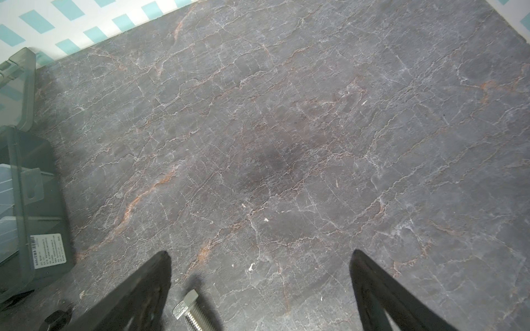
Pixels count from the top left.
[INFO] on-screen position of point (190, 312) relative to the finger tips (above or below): Below.
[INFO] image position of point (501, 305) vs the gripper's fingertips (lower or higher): Lower.
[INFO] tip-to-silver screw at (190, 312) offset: Left: 65 millimetres, down: 117 millimetres and forward: 35 millimetres.
